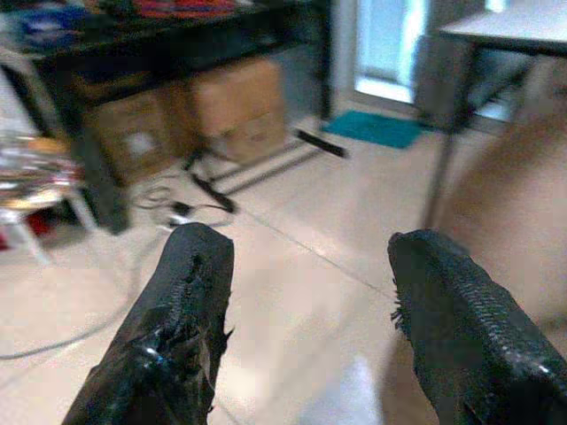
Prompt: Find the depth of pixel column 155, row 297.
Response: About 6.3 cm.

Prompt: Which one is deeper in the image, pixel column 482, row 275 or pixel column 339, row 392?
Response: Pixel column 339, row 392, it's more distant.

Prompt: How far is pixel column 194, row 211 from me, looking through this camera?
Response: Looks like 143.6 cm.

Prompt: Give me the range from the camera to pixel column 10, row 172.
Response: I'd estimate 109.9 cm.

